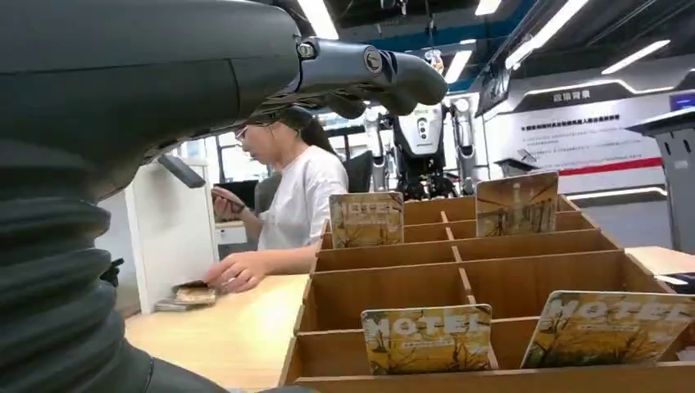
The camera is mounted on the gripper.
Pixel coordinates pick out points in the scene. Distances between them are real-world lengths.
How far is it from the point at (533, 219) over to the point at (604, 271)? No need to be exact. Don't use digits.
Five centimetres.

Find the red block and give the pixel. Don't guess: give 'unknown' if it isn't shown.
unknown

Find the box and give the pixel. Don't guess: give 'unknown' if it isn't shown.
(385, 294)

